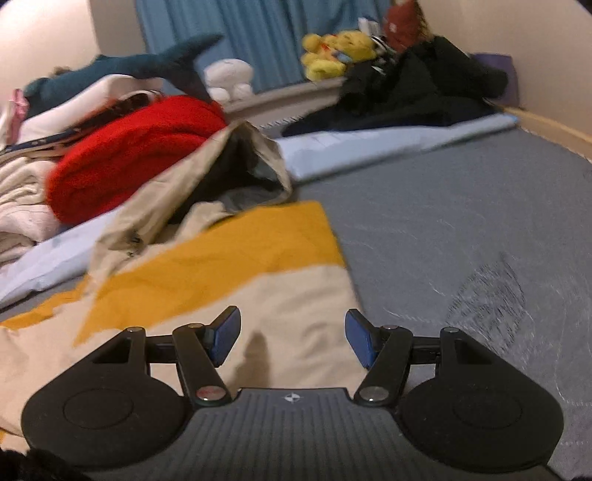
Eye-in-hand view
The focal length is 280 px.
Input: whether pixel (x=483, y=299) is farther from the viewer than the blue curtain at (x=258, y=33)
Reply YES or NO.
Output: NO
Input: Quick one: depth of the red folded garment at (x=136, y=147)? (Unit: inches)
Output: 21.4 in, roughly.
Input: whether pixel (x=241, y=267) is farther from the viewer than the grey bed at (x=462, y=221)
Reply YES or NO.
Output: NO
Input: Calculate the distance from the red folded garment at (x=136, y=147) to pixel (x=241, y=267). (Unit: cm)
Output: It's about 51.9 cm.
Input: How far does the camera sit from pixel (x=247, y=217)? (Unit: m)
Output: I'd estimate 0.275 m.
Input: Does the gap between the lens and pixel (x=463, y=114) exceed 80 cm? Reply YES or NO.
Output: NO
